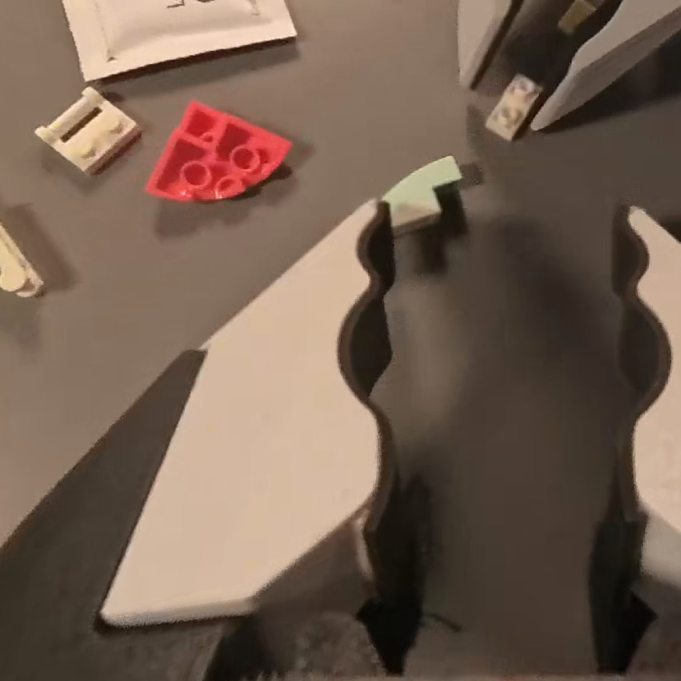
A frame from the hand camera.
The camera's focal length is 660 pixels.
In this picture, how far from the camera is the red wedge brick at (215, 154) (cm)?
Somewhere near 16.4 cm.
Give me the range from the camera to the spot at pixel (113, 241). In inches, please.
Around 6.6 in.
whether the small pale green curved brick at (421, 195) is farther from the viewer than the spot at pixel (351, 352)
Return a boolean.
true
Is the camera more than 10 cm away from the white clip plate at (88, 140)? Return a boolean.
true
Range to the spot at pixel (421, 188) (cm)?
15.7 cm.
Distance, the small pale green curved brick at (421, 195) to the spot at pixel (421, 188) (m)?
Looks like 0.002 m.
